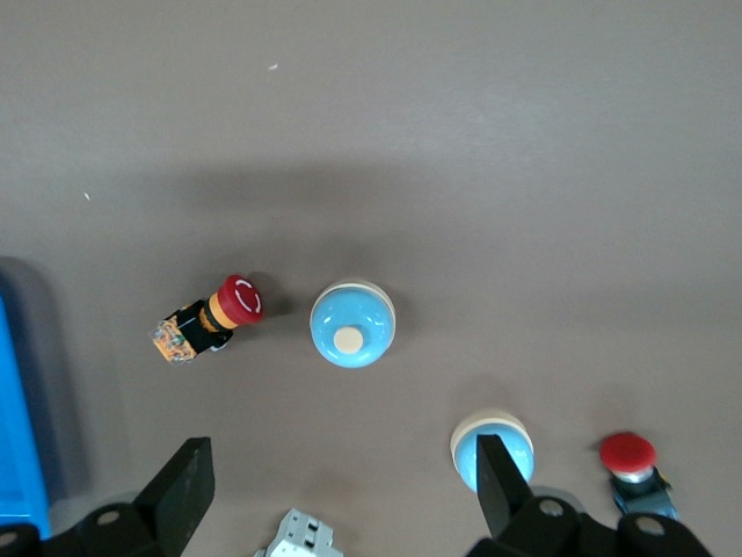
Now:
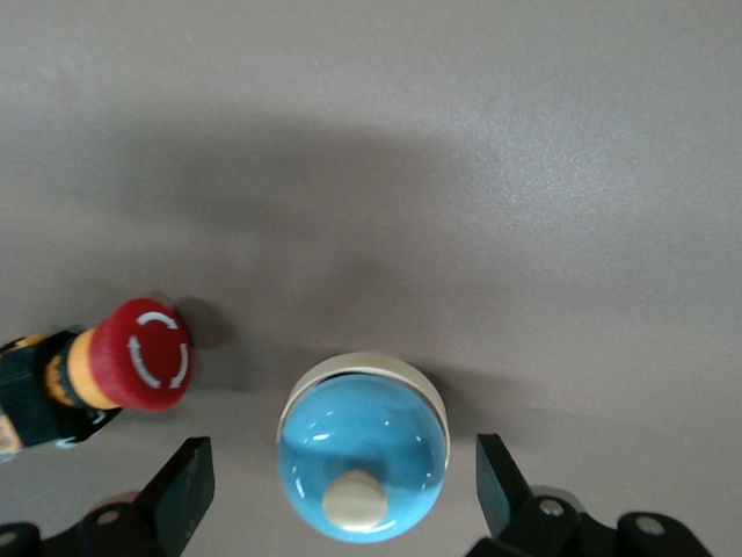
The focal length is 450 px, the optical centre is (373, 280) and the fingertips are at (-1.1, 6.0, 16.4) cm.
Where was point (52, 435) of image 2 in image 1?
[209, 345]
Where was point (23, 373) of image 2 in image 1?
[191, 318]
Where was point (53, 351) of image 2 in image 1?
[200, 307]
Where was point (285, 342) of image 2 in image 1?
[306, 283]
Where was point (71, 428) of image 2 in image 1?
[217, 341]
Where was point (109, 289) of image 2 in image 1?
[213, 277]
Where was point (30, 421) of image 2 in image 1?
[198, 340]
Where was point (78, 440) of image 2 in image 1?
[220, 346]
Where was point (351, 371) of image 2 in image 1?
[342, 289]
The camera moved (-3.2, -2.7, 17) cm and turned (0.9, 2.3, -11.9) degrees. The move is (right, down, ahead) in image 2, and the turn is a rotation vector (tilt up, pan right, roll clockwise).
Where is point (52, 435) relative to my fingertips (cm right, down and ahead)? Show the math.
In image 1: (209, 345)
Lens distortion: small
Corrected for the turn = (209, 345) rotated by (-0.9, -2.3, 11.9) degrees = (177, 316)
Parallax in x = 177 - 52 = 125 px
Pixels from centre = 177 - 373 = -196 px
Depth = (focal length * move right - pixels from centre * move ahead) / parallax = (450 * (-3.2) - (-196) * 17) / 125 = (-1440 - (-3332)) / 125 = 1892 / 125 = 15.1 cm
Right of the camera ≈ -10.9 cm
Down from the camera ≈ 5.3 cm
Offset = (right, down, depth) - fingertips = (-10.9, 5.3, 15.1) - (-1.1, 6.0, 16.4) = (-9.8, -0.7, -1.3) cm
Between the fingers? no
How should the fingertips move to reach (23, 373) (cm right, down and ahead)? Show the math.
In image 1: (191, 318)
Lens distortion: small
Corrected for the turn = (191, 318) rotated by (-0.9, -2.3, 11.9) degrees = (165, 285)
Parallax in x = 165 - 23 = 142 px
Pixels from centre = 165 - 373 = -208 px
Depth = (focal length * move right - pixels from centre * move ahead) / parallax = (450 * (-3.2) - (-208) * 17) / 142 = (-1440 - (-3536)) / 142 = 2096 / 142 = 14.8 cm
Right of the camera ≈ -11.7 cm
Down from the camera ≈ 3.1 cm
Offset = (right, down, depth) - fingertips = (-11.7, 3.1, 14.8) - (-1.1, 6.0, 16.4) = (-10.6, -2.9, -1.6) cm
Between the fingers? no
